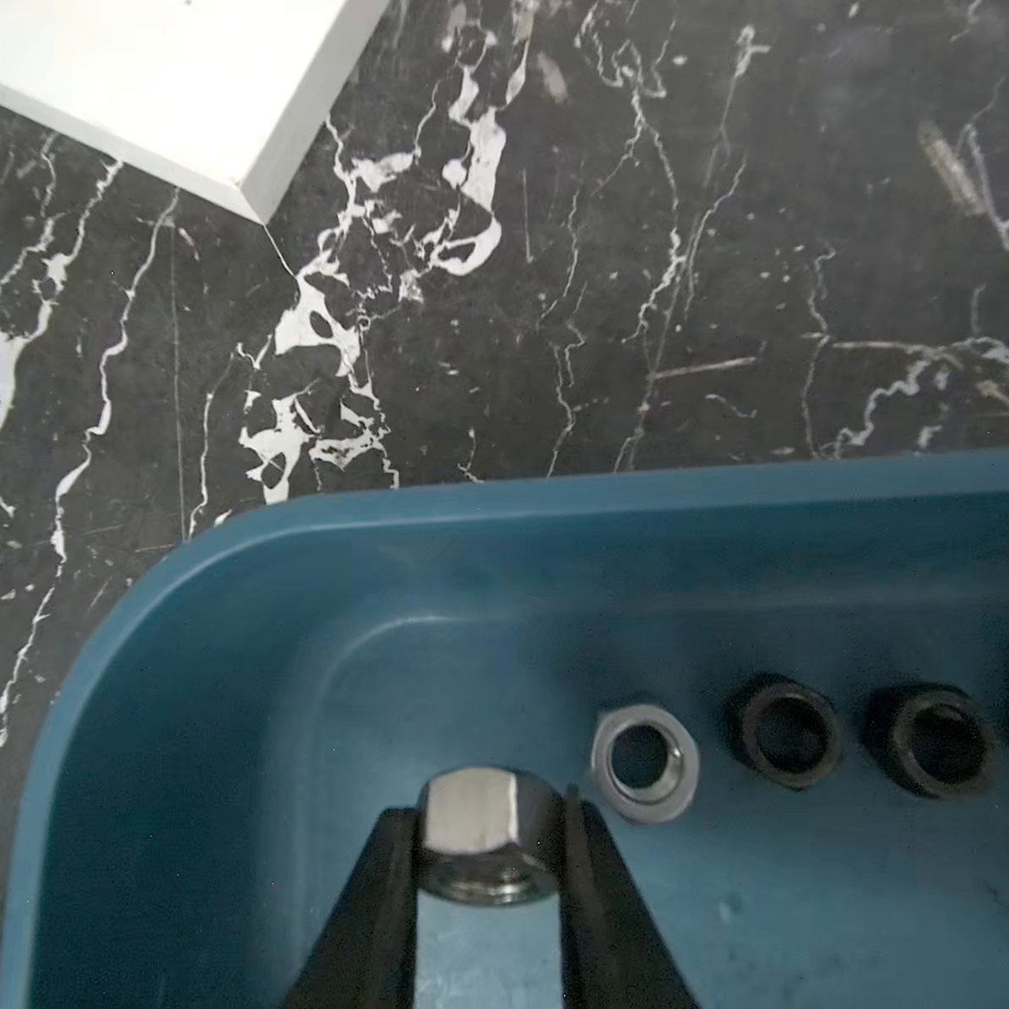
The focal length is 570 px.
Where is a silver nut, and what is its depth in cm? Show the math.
Pixel: (488, 810)
Opposite edges: (419, 836), (561, 836)
Size in the image = 561 - 419 = 142 px
Actual size ≈ 2.1 cm
Depth = focal length · actual size / size in the image = 570 · 2.1 / 142 = 8.4 cm
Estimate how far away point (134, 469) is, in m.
0.169
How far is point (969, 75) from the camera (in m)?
0.159
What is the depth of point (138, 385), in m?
0.174
